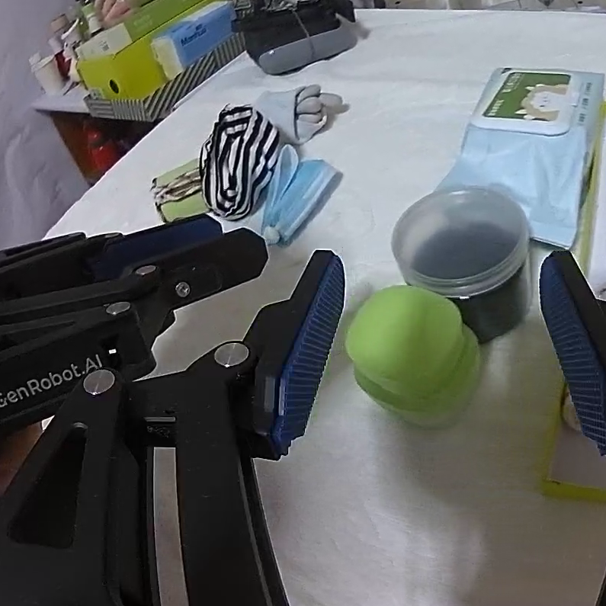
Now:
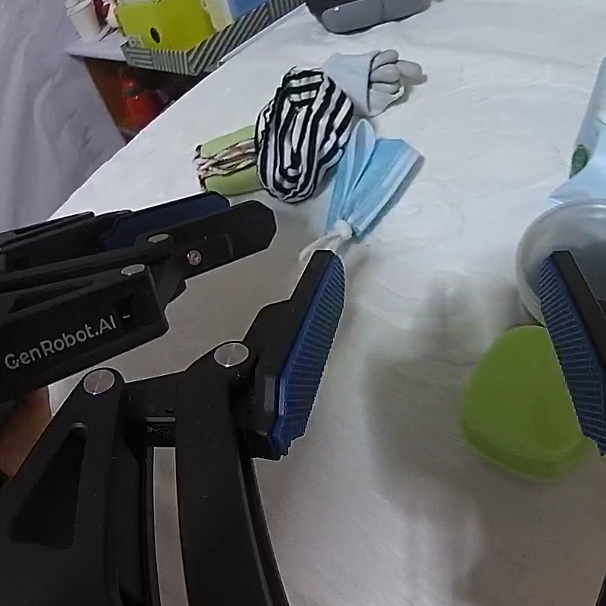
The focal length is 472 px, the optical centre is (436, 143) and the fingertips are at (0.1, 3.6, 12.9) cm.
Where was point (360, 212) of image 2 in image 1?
[285, 220]
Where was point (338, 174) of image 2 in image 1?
[269, 192]
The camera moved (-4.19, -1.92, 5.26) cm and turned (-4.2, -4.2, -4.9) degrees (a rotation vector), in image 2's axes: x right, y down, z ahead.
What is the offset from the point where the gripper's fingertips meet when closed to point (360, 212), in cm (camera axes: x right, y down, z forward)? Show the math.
Match in image 1: (285, 220)
Lens distortion: too large to triangulate
Estimated depth ≈ 28.0 cm
Right of the camera = (x - centre x) × depth / focal length = (360 - 436) × 28.0 / 472 = -4.5 cm
Down from the camera = (y - centre y) × depth / focal length = (212 - 143) × 28.0 / 472 = 4.1 cm
Offset = (right, down, depth) - fingertips = (-4.5, 4.1, 28.0) - (0.1, 3.6, 12.9) = (-4.6, 0.5, 15.1) cm
Between the fingers? no
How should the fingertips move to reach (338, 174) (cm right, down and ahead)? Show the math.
Match in image 1: (269, 192)
Lens distortion: too large to triangulate
Estimated depth ≈ 31.6 cm
Right of the camera = (x - centre x) × depth / focal length = (338 - 436) × 31.6 / 472 = -6.6 cm
Down from the camera = (y - centre y) × depth / focal length = (174 - 143) × 31.6 / 472 = 2.1 cm
Offset = (right, down, depth) - fingertips = (-6.6, 2.1, 31.6) - (0.1, 3.6, 12.9) = (-6.7, -1.5, 18.7) cm
Between the fingers? no
